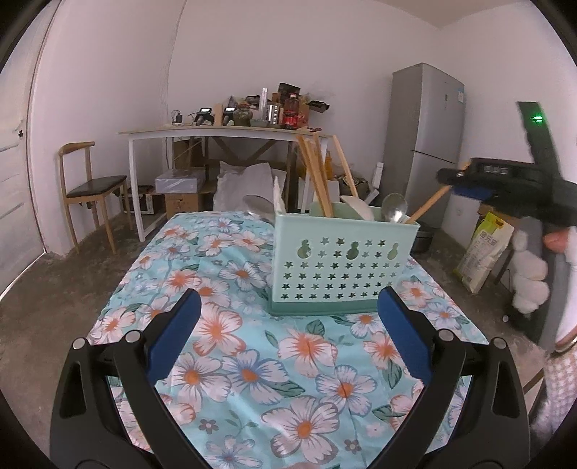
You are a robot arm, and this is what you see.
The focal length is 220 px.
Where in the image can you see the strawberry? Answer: Not in frame.
Give the pixel coordinates of the caddy. Answer: (342, 266)
Locate a white spoon with one point. Answer: (357, 206)
Can you tell if the floral cloth at (231, 346) is more than 470 millimetres away from the camera? Answer: No.
